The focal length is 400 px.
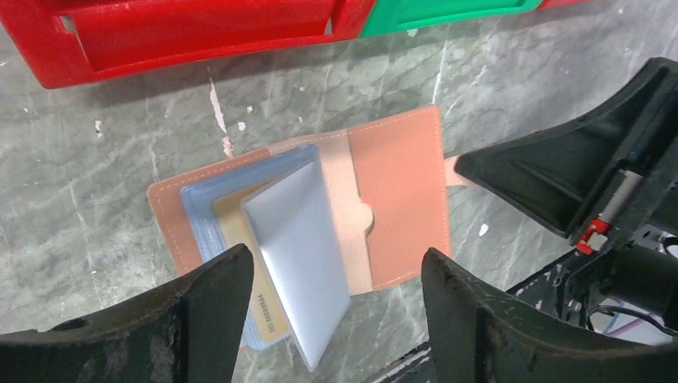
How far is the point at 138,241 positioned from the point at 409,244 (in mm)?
155

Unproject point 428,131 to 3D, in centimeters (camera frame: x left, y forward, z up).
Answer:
(-5.4, 24.2, 3.6)

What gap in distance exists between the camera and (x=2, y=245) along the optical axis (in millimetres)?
159

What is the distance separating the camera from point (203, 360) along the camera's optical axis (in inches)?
3.90

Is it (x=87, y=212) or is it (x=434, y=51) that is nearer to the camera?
(x=87, y=212)

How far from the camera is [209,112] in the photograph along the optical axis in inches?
7.31

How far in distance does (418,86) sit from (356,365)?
0.624 feet

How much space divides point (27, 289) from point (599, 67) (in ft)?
1.35

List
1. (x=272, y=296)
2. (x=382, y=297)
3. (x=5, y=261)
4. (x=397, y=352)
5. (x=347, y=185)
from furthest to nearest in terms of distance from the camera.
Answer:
(x=397, y=352), (x=382, y=297), (x=347, y=185), (x=272, y=296), (x=5, y=261)

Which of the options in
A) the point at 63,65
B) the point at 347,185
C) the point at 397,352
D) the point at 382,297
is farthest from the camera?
the point at 397,352

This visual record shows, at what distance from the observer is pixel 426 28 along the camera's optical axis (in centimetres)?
23.4

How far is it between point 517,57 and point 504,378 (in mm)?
264

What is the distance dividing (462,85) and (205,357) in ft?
0.74

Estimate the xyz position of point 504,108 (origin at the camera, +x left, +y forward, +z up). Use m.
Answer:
(-0.119, 0.284, 0.059)

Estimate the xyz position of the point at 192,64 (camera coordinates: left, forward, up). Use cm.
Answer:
(6.3, 17.7, 5.5)

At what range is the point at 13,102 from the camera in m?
0.15

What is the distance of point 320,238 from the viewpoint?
216 mm

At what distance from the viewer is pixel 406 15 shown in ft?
0.59

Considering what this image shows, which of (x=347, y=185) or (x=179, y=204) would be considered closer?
(x=179, y=204)

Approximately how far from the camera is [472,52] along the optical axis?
256 mm

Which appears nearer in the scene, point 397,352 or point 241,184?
point 241,184

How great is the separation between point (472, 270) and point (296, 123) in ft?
0.63

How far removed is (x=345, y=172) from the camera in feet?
0.74
